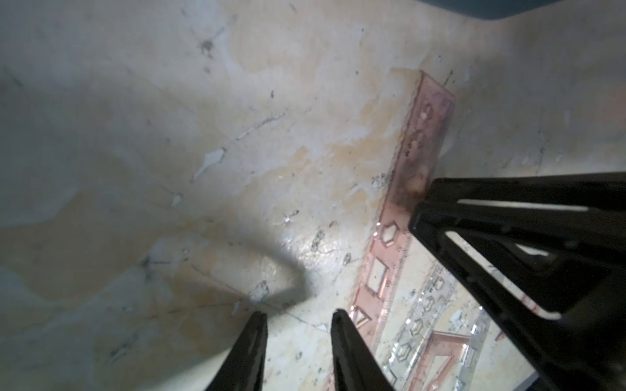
(1) Is the distance from the camera to the surface at (101, 40) greater than the distance to the surface at (408, 147)?
Solution: No
(2) Estimate the distance between the camera and the surface at (144, 21). [centimeters]
Solution: Approximately 6.3 cm
(3) Estimate depth: the surface at (327, 290). [centimeters]
Solution: Approximately 11.2 cm
